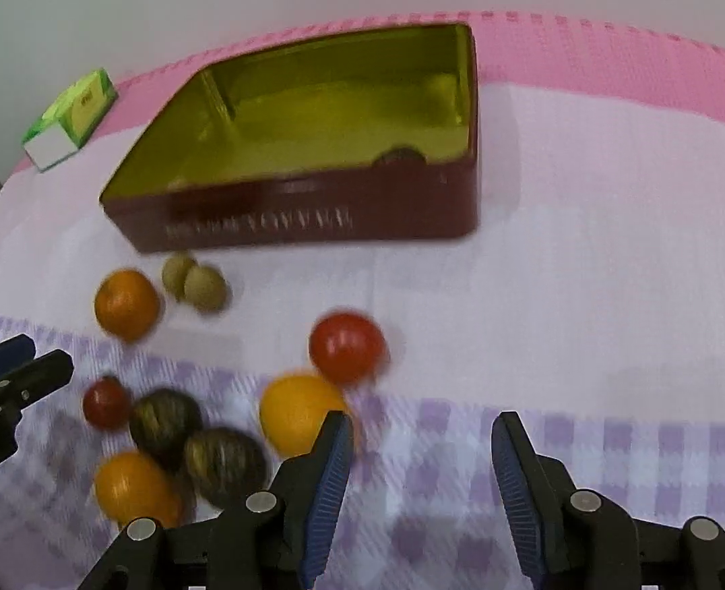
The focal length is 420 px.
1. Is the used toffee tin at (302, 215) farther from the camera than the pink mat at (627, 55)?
Nope.
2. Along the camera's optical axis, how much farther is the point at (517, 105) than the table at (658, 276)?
8.6 cm.
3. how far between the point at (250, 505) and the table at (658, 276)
19.6 cm.
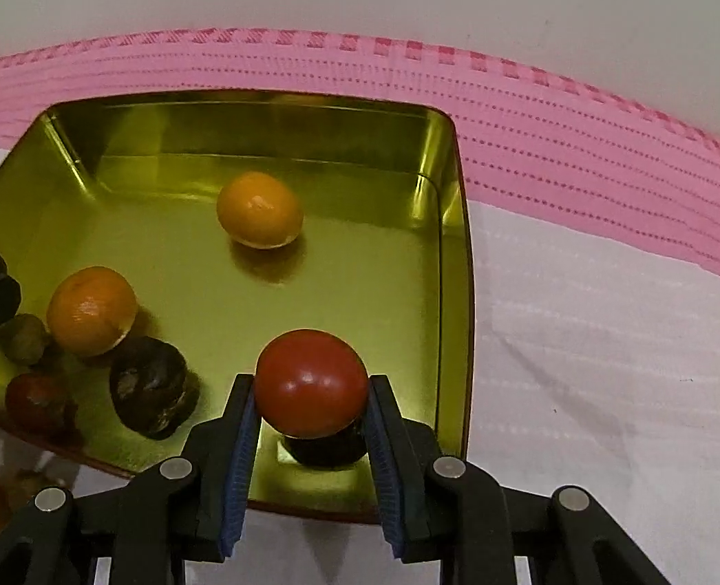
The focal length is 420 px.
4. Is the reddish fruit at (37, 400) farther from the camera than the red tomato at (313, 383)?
Yep.
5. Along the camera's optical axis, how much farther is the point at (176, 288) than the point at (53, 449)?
6.4 cm.
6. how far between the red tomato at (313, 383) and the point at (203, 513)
4.5 cm.
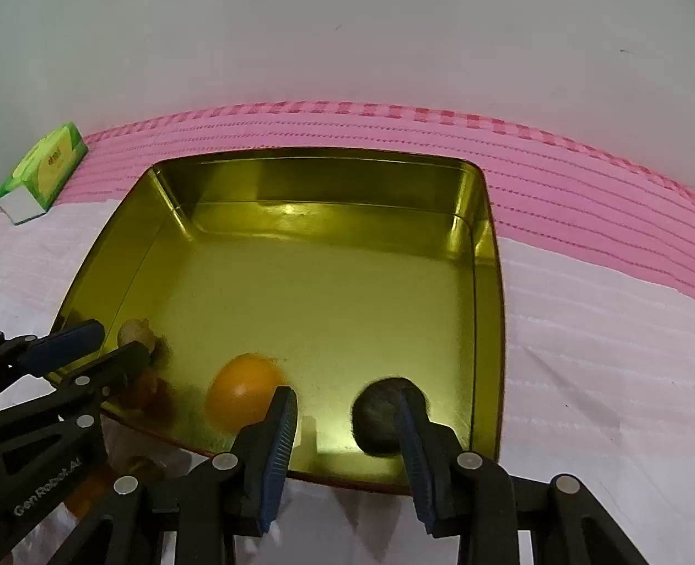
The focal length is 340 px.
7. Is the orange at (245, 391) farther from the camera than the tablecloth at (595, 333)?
Nope.
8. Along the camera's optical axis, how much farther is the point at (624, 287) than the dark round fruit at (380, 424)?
4.9 cm.
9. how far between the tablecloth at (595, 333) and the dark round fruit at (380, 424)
14.4 cm.
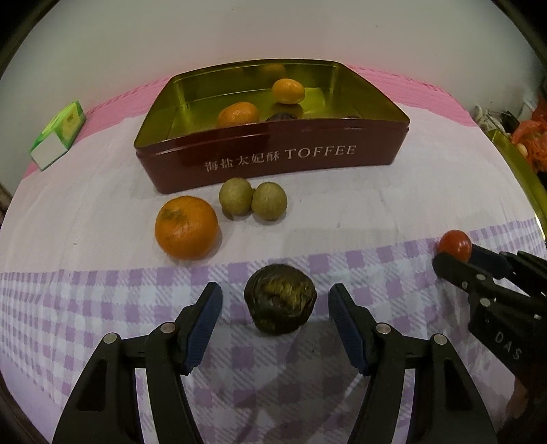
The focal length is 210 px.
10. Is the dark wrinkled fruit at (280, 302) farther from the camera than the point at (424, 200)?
Nope.
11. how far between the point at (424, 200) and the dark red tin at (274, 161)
14.3 cm.
